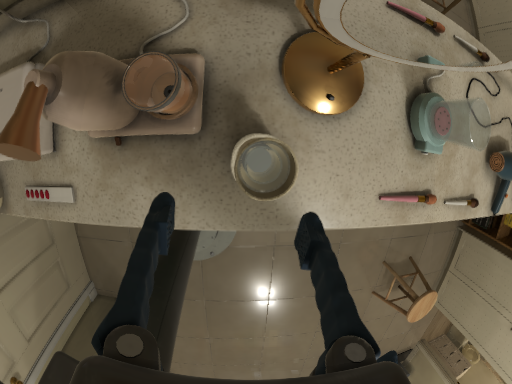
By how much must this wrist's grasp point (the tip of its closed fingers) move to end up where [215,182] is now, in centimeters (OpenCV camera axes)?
(-4.9, -3.8, 17.8)

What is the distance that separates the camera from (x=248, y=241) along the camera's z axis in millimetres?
1348

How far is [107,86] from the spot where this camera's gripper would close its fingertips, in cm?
19.2

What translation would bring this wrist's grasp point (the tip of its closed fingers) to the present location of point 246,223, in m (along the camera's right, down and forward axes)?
(-0.001, 0.029, 0.203)

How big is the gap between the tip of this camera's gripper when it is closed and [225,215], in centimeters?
19.9

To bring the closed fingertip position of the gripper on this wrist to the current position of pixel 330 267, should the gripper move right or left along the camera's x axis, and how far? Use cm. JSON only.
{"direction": "right", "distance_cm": 5.7}

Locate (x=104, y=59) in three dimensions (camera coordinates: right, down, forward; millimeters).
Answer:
(-162, -142, 178)

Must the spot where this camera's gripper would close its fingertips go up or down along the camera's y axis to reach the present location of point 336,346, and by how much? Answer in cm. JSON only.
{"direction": "down", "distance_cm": 3.2}

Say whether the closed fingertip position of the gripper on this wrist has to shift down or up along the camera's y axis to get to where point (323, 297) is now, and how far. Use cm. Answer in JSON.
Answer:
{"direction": "down", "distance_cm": 3.3}

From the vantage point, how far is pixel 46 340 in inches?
27.18

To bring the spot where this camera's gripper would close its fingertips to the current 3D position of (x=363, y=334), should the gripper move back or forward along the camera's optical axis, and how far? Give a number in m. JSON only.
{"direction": "back", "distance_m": 0.101}

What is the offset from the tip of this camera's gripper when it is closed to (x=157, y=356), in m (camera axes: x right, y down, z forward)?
(-0.015, 0.026, -0.123)

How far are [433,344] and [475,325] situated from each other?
1.667m

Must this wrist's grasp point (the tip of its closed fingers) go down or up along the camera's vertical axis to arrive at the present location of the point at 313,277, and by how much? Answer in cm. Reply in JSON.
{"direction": "down", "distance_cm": 3.0}

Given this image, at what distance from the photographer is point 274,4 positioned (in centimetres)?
28.0

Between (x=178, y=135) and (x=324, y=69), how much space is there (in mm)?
240

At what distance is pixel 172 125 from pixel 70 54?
0.172 m

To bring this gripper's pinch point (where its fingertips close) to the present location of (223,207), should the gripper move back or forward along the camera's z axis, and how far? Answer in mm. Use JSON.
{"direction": "forward", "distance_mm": 191}

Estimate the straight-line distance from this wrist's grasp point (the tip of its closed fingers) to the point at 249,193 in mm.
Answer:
84

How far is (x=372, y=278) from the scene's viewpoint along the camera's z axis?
1.570 m
